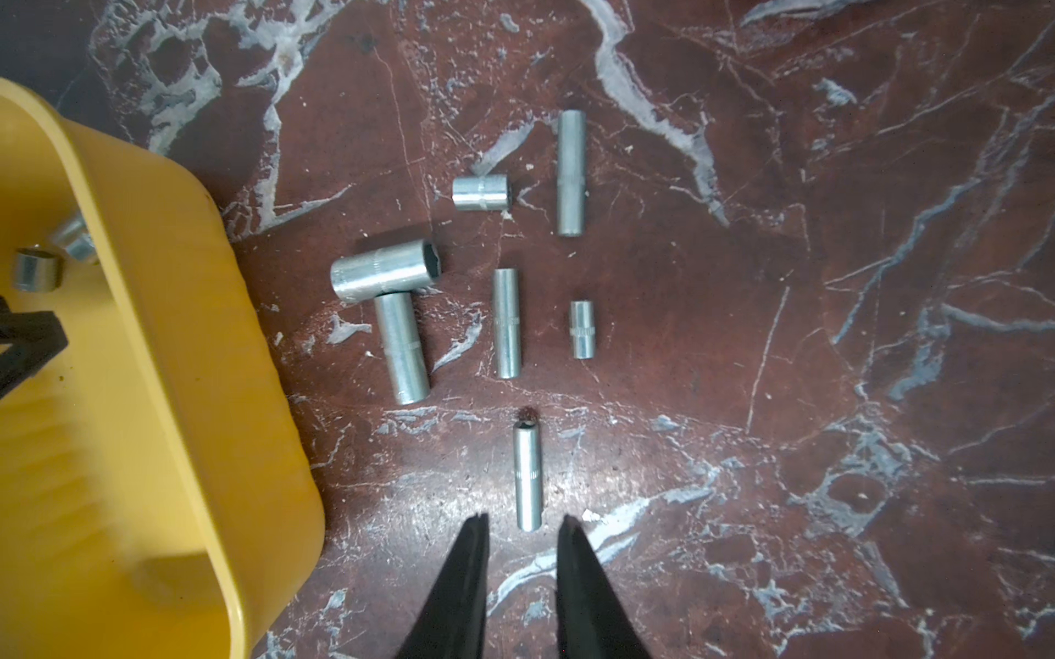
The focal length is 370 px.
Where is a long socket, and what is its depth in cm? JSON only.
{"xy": [507, 294], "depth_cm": 16.6}
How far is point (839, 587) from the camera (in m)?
0.164
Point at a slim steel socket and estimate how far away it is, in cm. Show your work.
Pixel: (397, 325)
Opposite edges: (390, 293), (414, 402)
Apparent span = √((414 − 390)² + (402 − 293)²) = 112 px
Actual span ≈ 4.8 cm
Distance from the camera = focal length × actual span ÷ apparent span = 370 × 4.8 ÷ 112 = 15.9 cm
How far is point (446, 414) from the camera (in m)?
0.187
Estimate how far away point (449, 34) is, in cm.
16.8
